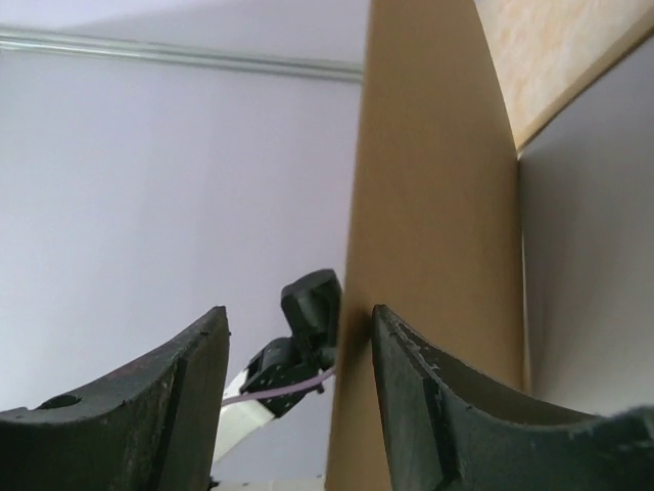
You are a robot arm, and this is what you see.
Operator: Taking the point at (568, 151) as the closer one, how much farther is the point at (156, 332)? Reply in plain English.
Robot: Around 44.4 cm, I think.
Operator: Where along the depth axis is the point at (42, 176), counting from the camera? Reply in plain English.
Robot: Maybe 90.2 cm.
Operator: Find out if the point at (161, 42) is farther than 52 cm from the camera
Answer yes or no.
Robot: yes
